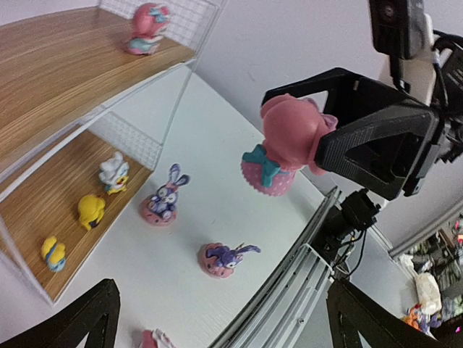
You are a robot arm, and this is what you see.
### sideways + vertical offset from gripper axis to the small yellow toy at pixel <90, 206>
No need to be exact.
Left: 18 centimeters; down: 8 centimeters.

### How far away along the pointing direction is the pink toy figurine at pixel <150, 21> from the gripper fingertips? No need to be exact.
Roughly 17 centimeters.

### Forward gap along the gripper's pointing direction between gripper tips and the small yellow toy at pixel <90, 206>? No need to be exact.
Roughly 18 centimeters.

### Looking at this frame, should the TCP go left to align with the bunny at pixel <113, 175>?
Yes.

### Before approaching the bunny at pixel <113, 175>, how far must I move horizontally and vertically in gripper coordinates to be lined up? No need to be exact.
Left: 17 centimeters; down: 6 centimeters.

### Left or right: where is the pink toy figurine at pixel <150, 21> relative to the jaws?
Left.

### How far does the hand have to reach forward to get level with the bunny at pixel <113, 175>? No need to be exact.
Roughly 24 centimeters.

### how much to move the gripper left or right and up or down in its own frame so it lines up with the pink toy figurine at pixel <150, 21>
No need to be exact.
Left: 7 centimeters; up: 13 centimeters.

